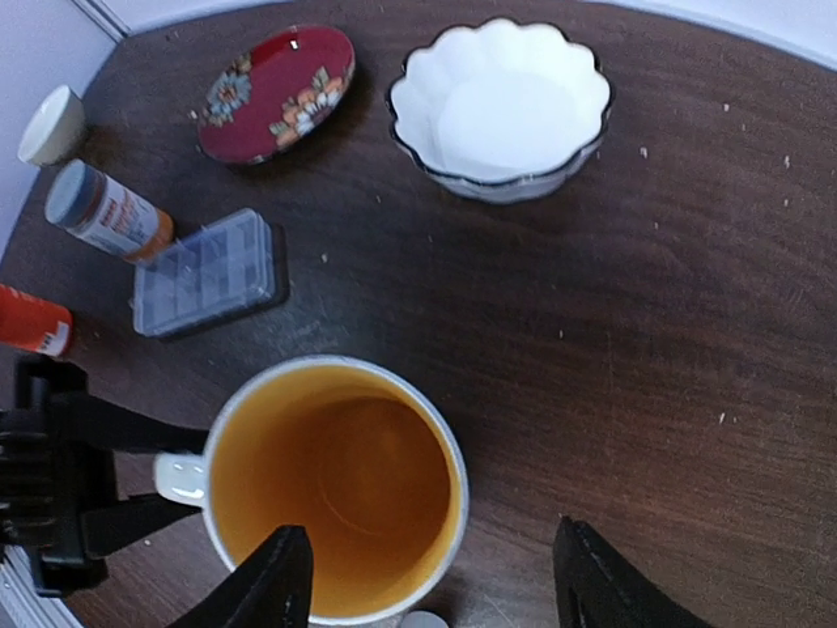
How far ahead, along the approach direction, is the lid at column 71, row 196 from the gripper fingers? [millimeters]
185 mm

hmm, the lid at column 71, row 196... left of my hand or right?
Left

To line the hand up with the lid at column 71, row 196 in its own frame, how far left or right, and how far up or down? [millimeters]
Left by 251 mm, up by 66 mm

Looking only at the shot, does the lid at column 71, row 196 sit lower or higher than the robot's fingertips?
Higher

